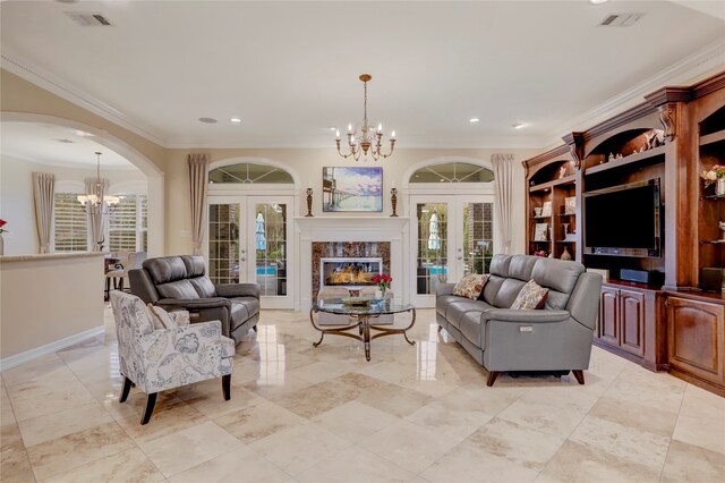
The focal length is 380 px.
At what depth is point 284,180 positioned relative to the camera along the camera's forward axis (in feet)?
21.8

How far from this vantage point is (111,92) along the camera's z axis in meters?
4.44

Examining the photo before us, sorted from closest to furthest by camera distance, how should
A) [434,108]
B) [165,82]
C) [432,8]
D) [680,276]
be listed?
1. [432,8]
2. [680,276]
3. [165,82]
4. [434,108]

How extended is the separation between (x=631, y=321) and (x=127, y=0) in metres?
5.19

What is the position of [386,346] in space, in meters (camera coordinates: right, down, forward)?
(0.28, 1.20, 4.29)

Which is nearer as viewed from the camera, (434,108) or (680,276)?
(680,276)

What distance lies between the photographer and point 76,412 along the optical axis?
2711 millimetres

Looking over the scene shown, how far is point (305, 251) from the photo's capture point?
21.1 ft

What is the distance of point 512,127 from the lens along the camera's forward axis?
5.88 m

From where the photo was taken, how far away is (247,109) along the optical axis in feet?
16.6

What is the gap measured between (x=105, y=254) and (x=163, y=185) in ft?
5.82

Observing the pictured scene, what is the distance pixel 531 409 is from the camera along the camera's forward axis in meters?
2.71

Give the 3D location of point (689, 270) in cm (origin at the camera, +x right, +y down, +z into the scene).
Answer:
(295, 26, 339)

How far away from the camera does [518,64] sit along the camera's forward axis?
374 centimetres

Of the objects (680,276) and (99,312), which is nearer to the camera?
(680,276)

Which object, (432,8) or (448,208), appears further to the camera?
(448,208)

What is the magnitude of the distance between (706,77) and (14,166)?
436 inches

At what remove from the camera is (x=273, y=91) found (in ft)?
14.6

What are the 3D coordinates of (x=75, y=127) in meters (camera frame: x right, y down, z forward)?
(-3.36, -1.33, 4.40)

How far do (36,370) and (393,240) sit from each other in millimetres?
4805

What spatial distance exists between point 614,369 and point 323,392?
9.12ft

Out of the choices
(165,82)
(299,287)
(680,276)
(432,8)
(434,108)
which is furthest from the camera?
(299,287)

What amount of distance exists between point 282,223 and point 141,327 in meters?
4.20
